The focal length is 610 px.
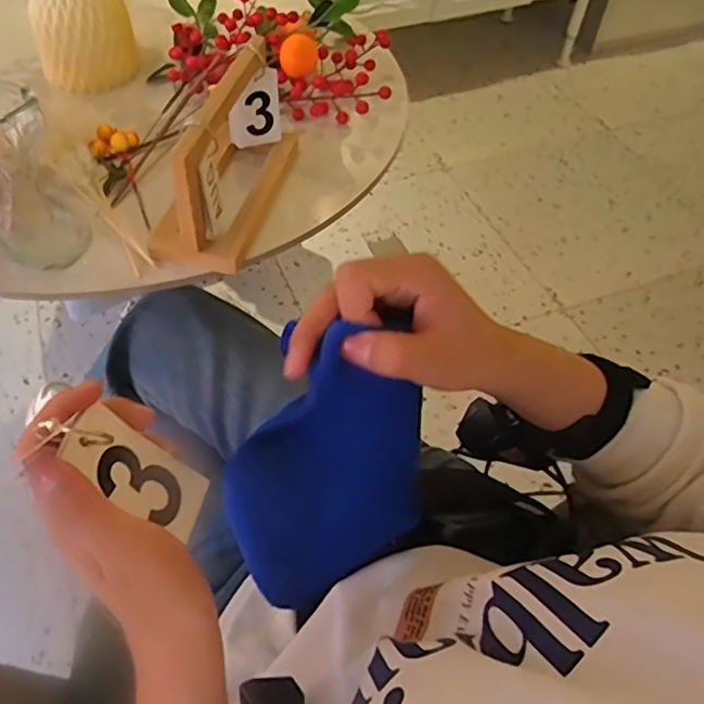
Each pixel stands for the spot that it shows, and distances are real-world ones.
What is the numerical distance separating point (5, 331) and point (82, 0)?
912mm

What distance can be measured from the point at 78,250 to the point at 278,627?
0.362 meters

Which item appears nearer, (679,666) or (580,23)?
(679,666)

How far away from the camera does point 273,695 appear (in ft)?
1.098

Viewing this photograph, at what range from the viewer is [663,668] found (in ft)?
0.747

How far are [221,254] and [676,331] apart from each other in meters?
1.260

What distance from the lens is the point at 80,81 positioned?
2.253 feet

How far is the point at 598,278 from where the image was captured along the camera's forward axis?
5.266ft

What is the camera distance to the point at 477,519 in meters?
0.393

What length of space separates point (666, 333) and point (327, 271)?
78.8 cm

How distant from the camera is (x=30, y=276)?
524 mm

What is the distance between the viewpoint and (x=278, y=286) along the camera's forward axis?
147.8 cm

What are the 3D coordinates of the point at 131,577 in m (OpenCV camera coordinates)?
(-0.089, 0.091, 0.242)

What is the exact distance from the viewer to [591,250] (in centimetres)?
162.1

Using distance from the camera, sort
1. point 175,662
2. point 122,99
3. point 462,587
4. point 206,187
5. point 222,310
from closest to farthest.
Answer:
1. point 175,662
2. point 462,587
3. point 206,187
4. point 222,310
5. point 122,99

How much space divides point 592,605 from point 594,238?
1.534 meters

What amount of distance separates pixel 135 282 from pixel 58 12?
0.364 meters

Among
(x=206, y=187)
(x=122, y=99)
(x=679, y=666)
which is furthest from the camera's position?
(x=122, y=99)

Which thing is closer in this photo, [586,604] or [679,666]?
[679,666]

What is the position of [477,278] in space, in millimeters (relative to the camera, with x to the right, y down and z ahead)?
(298, -180, 1481)

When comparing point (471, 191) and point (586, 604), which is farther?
point (471, 191)

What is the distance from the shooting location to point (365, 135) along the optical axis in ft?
2.287

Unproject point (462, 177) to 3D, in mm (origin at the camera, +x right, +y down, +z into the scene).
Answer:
(309, -497, 1730)
